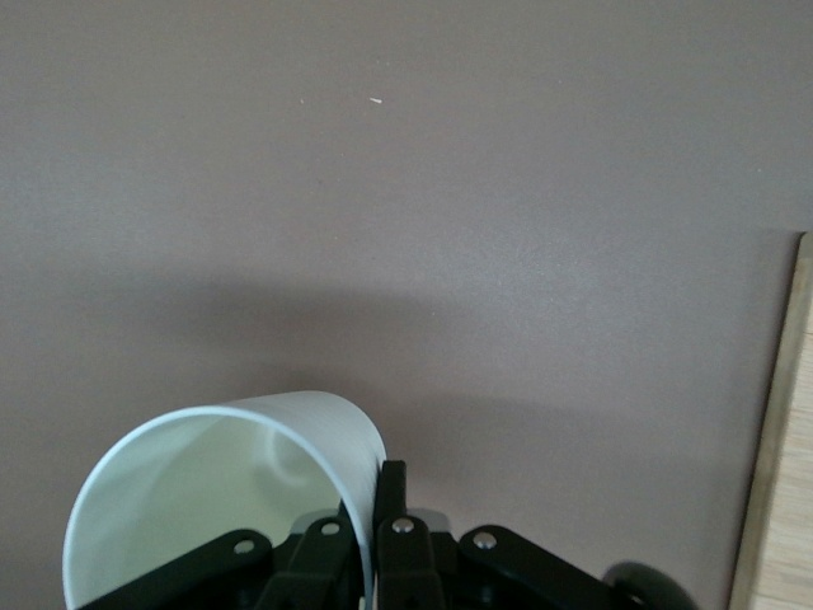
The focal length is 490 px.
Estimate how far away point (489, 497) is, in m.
0.257
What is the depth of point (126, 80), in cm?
26.2
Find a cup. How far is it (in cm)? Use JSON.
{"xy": [201, 473], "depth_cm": 16.8}
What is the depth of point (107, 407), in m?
0.265
